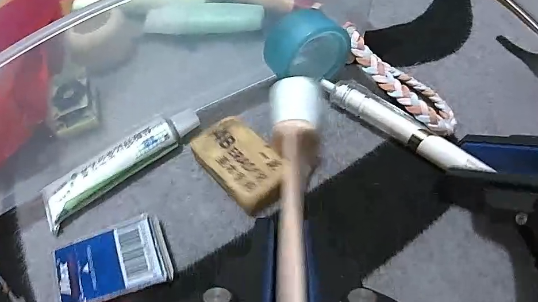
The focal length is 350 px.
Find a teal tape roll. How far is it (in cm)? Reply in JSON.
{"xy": [305, 43], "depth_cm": 14.5}
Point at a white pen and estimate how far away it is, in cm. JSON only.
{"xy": [378, 113], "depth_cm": 15.4}
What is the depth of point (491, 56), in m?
0.20
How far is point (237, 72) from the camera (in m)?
0.16
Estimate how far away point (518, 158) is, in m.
0.12
